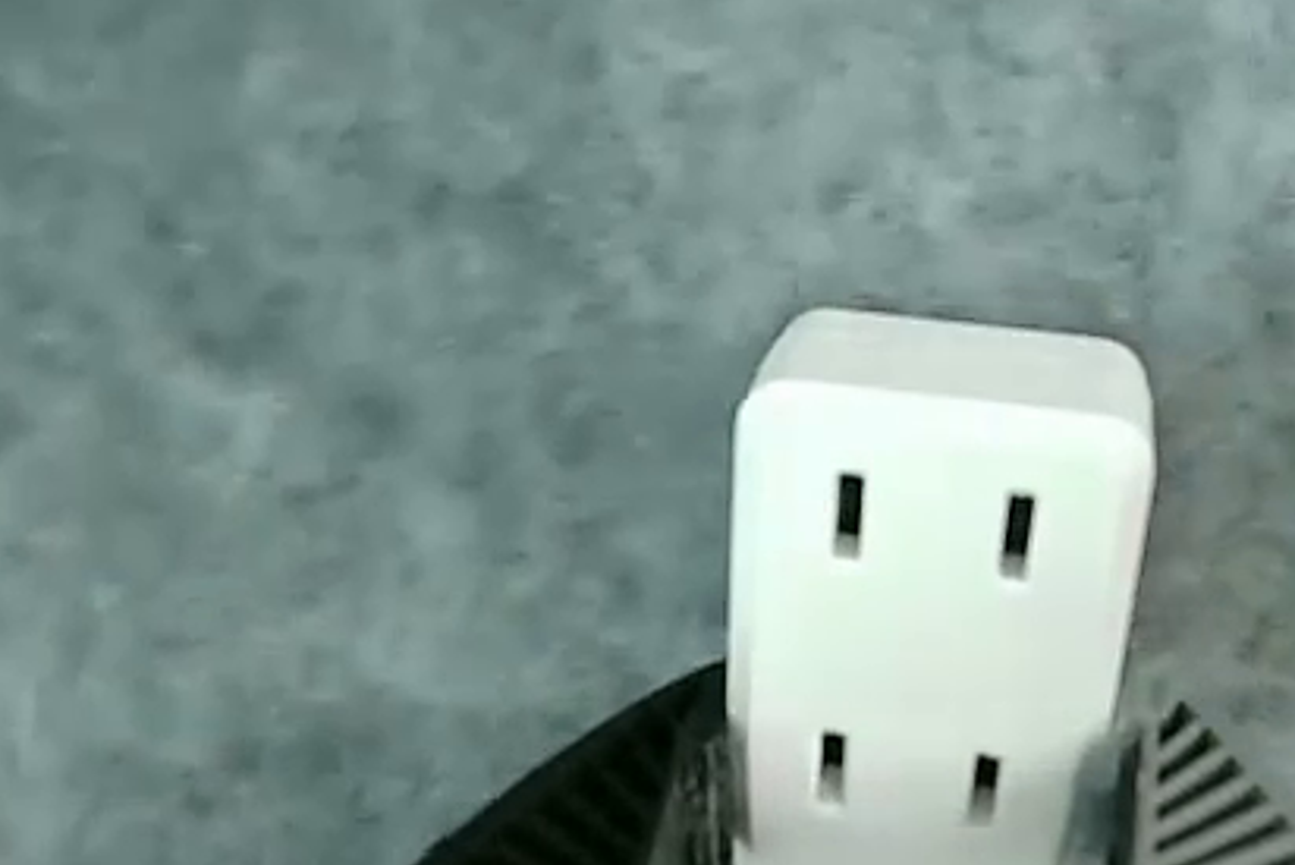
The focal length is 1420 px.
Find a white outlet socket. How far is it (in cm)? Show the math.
Location: (941, 564)
Opposite edges: (731, 621), (1121, 663)
Apparent size = √((1121 - 731)² + (663 - 621)²) = 392 px
Physical size ≈ 3.0 cm
Depth = focal length · physical size / apparent size = 1420 · 3.0 / 392 = 10.9 cm
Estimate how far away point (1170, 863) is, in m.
0.098
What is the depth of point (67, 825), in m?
0.136
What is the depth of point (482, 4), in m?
0.105
